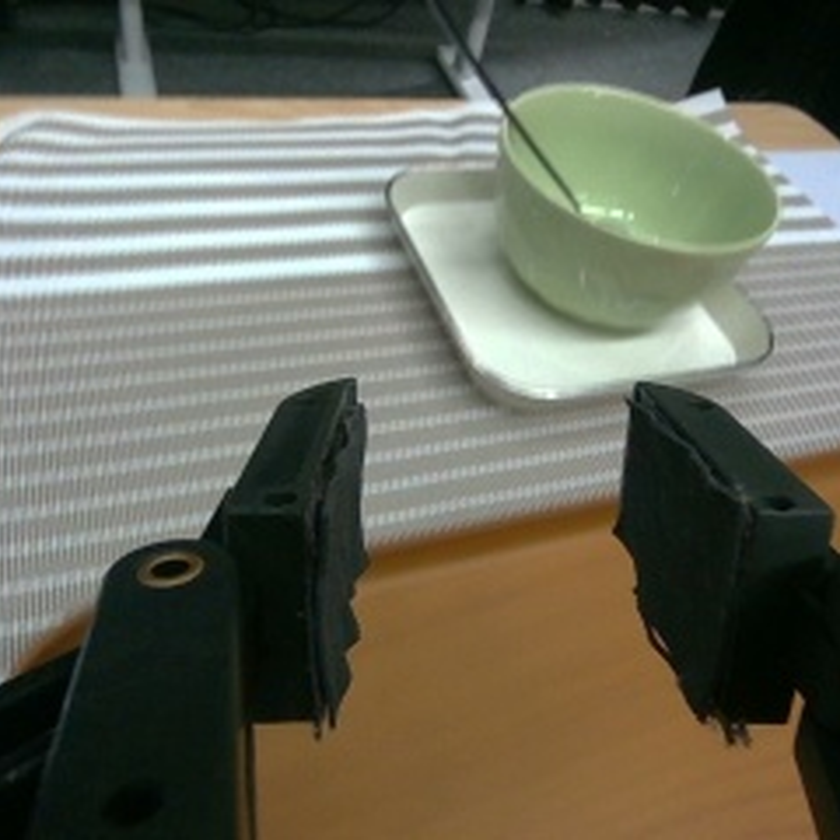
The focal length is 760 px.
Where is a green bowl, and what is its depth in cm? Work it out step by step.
Location: (621, 257)
Edges: (498, 169), (750, 253)
Span in pixels = sqrt((750 - 498)^2 + (253 - 169)^2) = 266 px
Real span: about 10.1 cm
Depth = focal length * real span / span in pixels = 760 * 10.1 / 266 = 28.9 cm
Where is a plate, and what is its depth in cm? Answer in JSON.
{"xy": [544, 358], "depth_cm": 32.3}
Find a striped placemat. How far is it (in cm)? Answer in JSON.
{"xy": [204, 285], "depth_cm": 31.4}
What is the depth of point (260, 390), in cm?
28.3
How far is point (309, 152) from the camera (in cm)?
39.5
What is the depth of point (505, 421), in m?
0.297
